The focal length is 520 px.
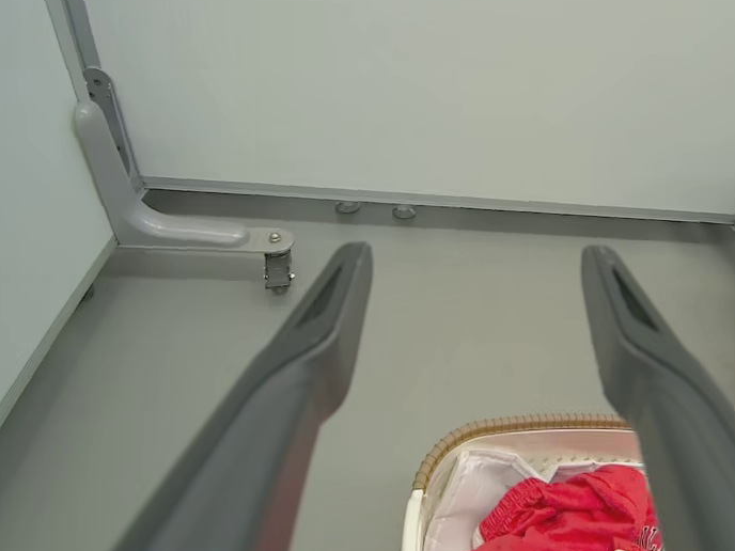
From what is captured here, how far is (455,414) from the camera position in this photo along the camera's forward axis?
0.631 meters

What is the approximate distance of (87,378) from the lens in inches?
27.11

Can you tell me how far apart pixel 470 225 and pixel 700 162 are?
393mm

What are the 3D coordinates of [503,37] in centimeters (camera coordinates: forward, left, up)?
(66.5, -18.0, 31.8)

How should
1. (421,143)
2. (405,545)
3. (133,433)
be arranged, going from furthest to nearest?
(421,143) > (133,433) > (405,545)

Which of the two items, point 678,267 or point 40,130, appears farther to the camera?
point 678,267

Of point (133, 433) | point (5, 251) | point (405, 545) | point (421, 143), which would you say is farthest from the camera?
point (421, 143)

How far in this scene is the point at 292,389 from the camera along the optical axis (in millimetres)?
83

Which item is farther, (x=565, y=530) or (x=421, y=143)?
(x=421, y=143)

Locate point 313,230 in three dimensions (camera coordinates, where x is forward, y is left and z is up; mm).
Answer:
(907, 87, 78)

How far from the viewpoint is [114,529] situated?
55.0 centimetres

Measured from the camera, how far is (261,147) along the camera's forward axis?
2.656 feet

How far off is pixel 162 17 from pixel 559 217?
0.696 meters

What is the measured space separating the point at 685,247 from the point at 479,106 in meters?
0.480

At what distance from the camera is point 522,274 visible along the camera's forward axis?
2.670 feet

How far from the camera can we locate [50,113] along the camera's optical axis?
23.52 inches

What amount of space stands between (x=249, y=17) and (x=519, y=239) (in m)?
0.529

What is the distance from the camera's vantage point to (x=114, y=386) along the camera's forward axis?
0.680m

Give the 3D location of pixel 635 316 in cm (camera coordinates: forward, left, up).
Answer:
(8.9, -4.9, -0.8)

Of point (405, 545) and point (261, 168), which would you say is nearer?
point (405, 545)

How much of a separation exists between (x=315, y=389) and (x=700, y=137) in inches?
33.42

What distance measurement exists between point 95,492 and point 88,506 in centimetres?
1.5

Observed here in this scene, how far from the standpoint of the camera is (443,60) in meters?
0.693
